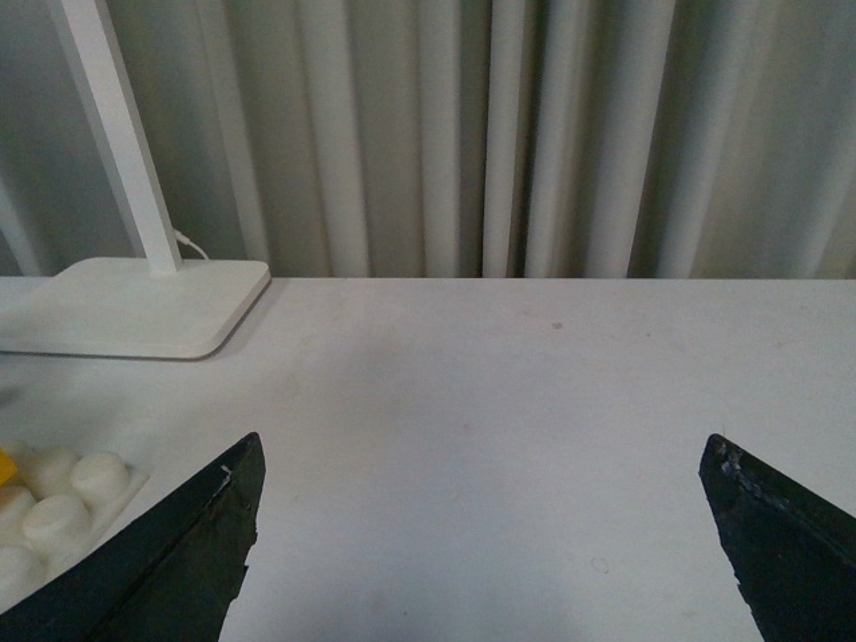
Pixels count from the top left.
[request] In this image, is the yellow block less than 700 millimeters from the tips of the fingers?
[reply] Yes
